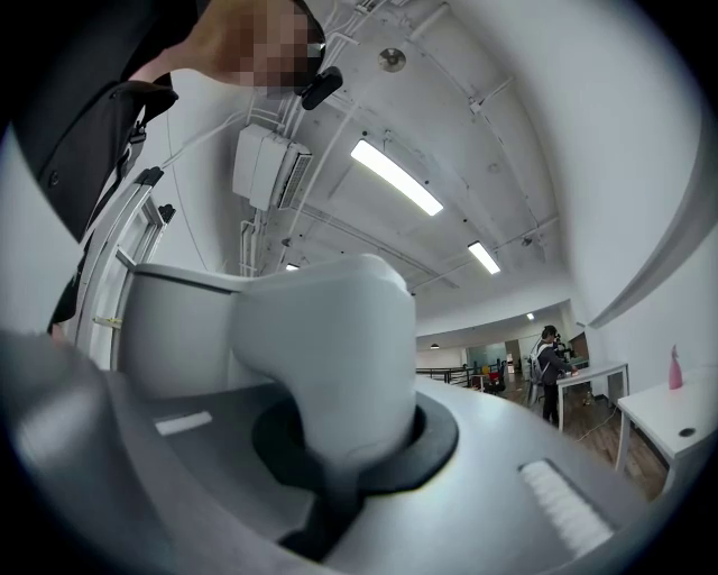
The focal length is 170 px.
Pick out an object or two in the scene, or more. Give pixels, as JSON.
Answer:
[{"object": "handle", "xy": [327, 348]}]

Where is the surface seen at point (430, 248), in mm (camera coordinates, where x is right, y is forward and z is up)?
(1309, 3098, 697)

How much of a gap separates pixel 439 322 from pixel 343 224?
3.68 m

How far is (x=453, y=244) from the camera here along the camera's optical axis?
113.26 inches

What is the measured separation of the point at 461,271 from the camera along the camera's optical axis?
11.878ft

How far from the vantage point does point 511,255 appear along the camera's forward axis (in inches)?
105.55

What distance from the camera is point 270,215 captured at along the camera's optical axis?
106.95 inches

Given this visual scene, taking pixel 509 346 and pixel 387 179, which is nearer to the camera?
pixel 387 179

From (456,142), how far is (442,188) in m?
0.63

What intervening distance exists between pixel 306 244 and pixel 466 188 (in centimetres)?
304.4

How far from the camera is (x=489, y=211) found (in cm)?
203.2

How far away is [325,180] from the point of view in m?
2.02

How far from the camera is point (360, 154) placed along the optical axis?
1209 millimetres

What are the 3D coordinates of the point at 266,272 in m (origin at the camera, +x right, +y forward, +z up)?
(-2.960, 4.841, 0.393)

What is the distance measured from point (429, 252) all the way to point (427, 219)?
86.8cm

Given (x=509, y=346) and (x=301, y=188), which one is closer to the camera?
(x=301, y=188)

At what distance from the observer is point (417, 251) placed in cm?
316.9

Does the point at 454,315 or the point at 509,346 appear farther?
the point at 509,346
